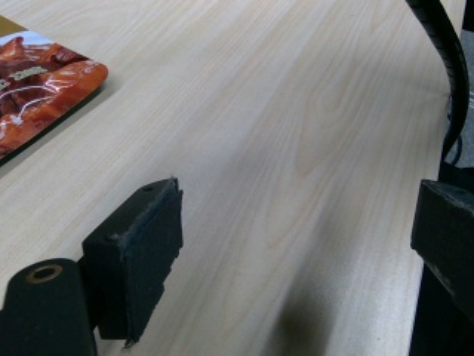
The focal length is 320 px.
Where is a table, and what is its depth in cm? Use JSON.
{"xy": [289, 111], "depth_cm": 19.3}
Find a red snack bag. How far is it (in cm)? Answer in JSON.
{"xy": [8, 104], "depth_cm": 16.2}
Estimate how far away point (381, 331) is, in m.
0.131
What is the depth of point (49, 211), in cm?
14.4
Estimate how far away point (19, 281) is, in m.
0.061
